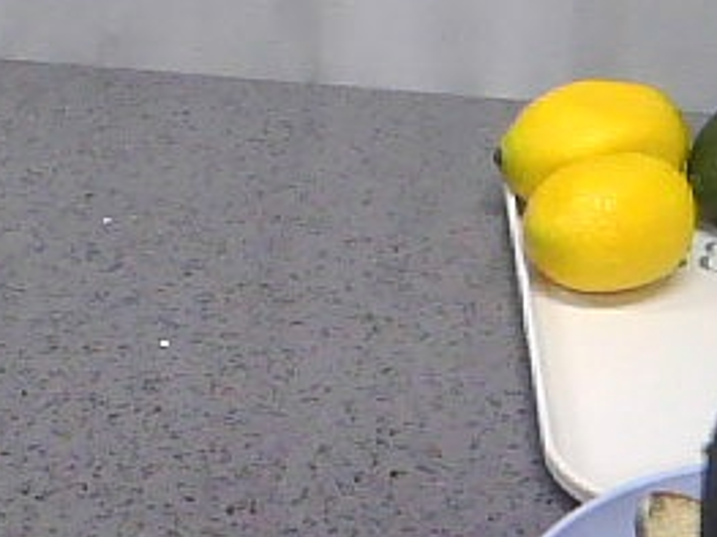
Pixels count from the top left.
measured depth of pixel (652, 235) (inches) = 20.9
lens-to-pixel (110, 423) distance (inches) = 18.2
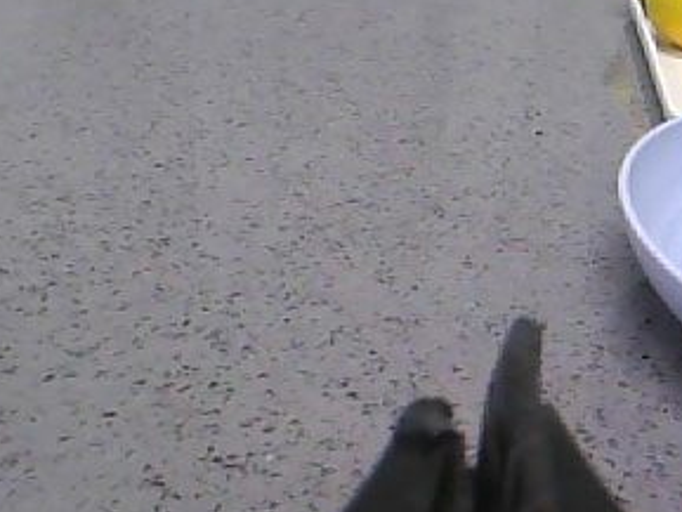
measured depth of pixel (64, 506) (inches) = 9.5
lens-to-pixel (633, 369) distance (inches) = 11.5
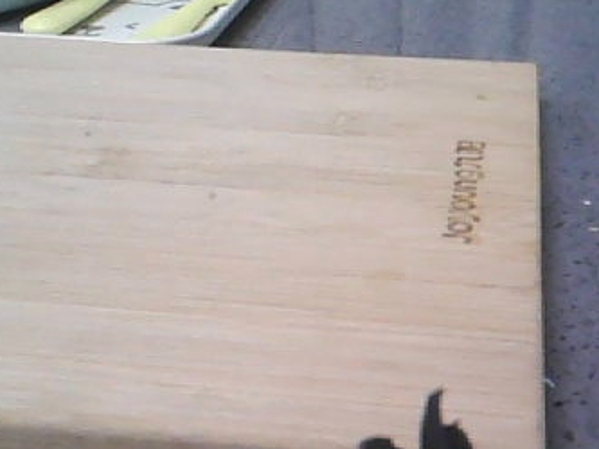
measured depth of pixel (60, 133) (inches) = 12.8
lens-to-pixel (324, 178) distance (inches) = 11.3
